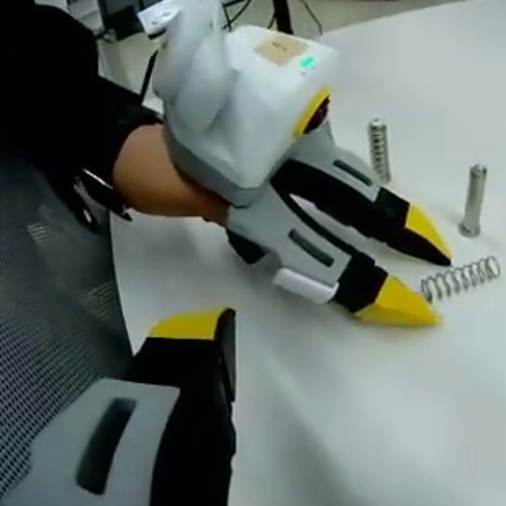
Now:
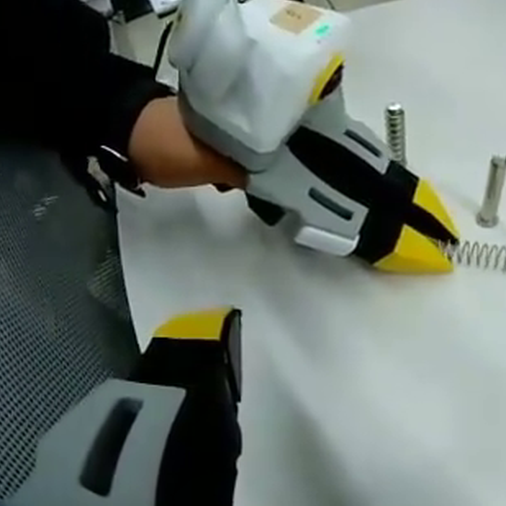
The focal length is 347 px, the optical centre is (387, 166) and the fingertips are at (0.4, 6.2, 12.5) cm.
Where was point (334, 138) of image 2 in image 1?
[323, 169]
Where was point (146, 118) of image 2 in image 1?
[131, 146]
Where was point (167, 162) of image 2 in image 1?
[152, 191]
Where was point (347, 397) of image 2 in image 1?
[342, 410]
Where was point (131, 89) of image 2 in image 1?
[120, 113]
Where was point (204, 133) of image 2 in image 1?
[188, 166]
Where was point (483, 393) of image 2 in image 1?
[477, 403]
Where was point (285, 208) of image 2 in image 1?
[265, 249]
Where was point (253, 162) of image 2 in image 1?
[236, 197]
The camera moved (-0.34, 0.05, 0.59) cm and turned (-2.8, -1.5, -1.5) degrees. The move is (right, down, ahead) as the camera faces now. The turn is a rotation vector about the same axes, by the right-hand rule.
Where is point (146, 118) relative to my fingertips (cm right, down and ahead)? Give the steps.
Same point in image 1: (131, 146)
Lens distortion: too large to triangulate
Depth by eye ≈ 16.2 cm
Right of the camera ≈ -13.8 cm
Down from the camera ≈ -2.7 cm
Offset = (right, down, depth) - fingertips = (-13.8, -2.7, 16.2) - (0.4, 6.2, 12.5) = (-14.2, -8.9, 3.7) cm
Between the fingers? no
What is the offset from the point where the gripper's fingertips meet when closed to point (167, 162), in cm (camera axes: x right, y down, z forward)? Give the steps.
Same point in image 1: (152, 191)
Lens distortion: too large to triangulate
Depth by eye ≈ 16.3 cm
Right of the camera ≈ -12.1 cm
Down from the camera ≈ -0.2 cm
Offset = (right, down, depth) - fingertips = (-12.1, -0.2, 16.3) - (0.4, 6.2, 12.5) = (-12.5, -6.4, 3.8) cm
Between the fingers? no
